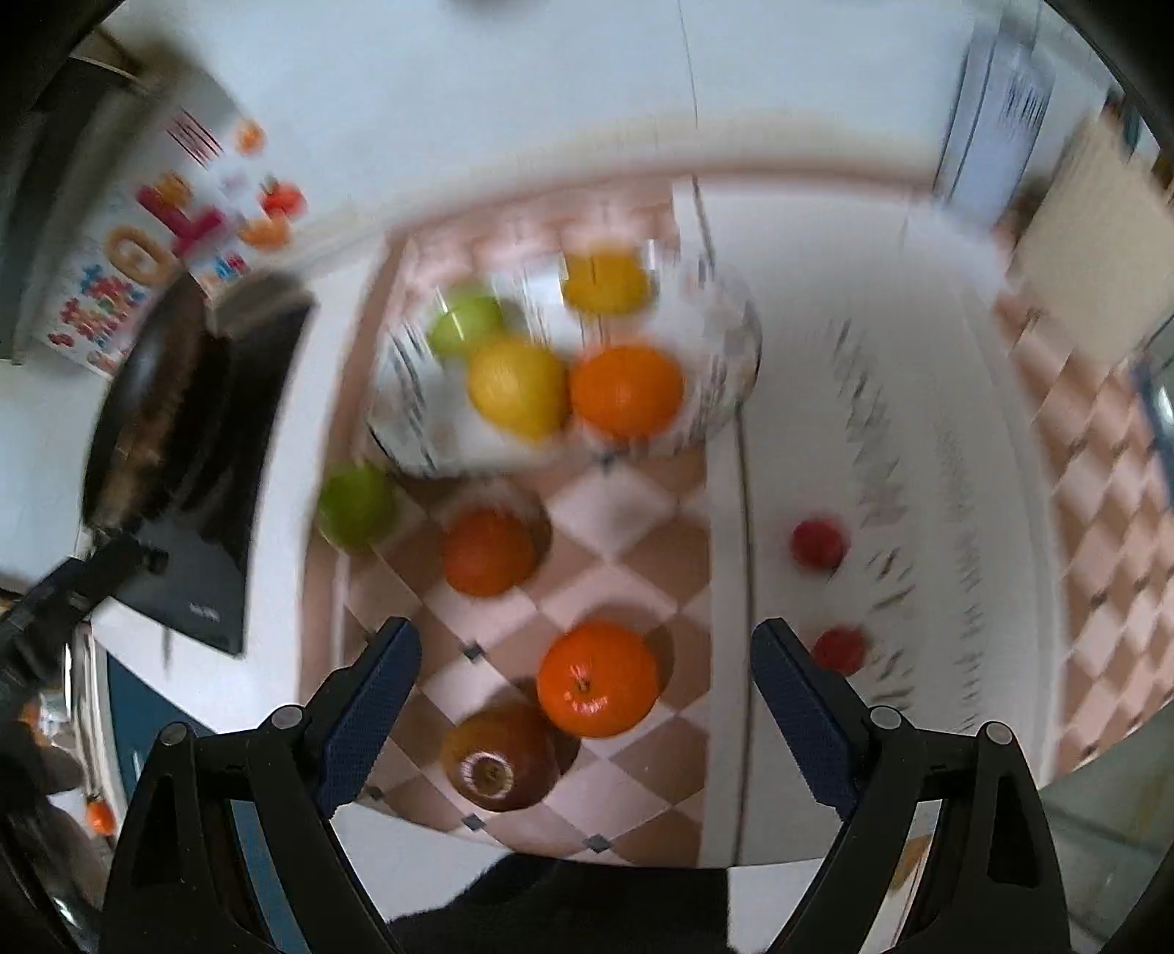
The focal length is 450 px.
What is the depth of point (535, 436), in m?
0.26
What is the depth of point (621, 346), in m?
0.24
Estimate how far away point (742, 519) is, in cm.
25.1
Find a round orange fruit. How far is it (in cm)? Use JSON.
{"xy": [491, 555], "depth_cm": 23.3}
